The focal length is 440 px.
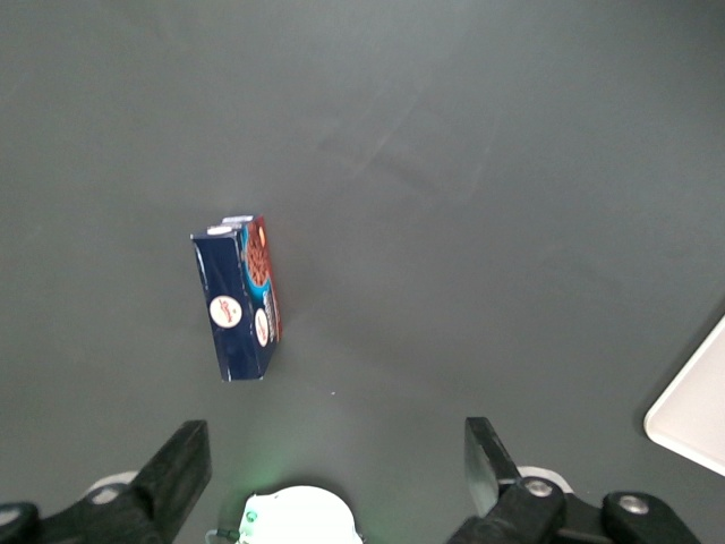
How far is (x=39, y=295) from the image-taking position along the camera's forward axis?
21.96 inches

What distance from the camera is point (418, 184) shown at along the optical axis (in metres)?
0.524

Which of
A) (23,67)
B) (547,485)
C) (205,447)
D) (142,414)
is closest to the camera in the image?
(547,485)

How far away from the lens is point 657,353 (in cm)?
58.5

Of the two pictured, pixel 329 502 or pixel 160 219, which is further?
pixel 329 502

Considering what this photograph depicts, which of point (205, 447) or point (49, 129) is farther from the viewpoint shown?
point (49, 129)

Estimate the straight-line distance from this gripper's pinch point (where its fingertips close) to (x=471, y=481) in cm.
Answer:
5.4

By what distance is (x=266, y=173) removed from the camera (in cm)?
51.9

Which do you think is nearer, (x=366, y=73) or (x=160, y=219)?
(x=366, y=73)

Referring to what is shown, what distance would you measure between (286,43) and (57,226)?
353 millimetres

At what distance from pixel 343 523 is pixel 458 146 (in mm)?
534

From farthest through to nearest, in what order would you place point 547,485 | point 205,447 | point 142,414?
point 142,414 > point 205,447 > point 547,485

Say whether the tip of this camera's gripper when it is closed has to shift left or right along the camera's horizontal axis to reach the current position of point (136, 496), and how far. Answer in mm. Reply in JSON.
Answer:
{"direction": "left", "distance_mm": 44}

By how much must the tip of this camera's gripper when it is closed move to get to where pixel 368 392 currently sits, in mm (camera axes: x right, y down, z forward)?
(16, 104, 435)

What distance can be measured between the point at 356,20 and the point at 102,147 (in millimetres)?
325

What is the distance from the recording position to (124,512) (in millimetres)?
96

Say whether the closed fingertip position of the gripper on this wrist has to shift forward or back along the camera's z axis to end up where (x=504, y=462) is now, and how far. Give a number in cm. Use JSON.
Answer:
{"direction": "back", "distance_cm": 4.9}

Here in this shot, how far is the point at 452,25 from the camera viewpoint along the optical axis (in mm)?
478

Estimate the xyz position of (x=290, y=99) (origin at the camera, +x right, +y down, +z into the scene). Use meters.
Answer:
(-0.085, -0.203, 0.497)

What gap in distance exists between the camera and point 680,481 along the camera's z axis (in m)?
0.641

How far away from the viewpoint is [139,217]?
532 millimetres

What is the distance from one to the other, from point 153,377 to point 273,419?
0.171 meters

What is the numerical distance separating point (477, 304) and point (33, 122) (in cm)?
57.0

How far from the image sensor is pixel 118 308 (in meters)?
0.564

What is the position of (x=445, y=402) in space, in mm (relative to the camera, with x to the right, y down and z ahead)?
(110, 172, 603)

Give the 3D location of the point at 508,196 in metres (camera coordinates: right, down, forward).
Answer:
(0.171, -0.098, 0.528)

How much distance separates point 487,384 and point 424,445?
0.127m
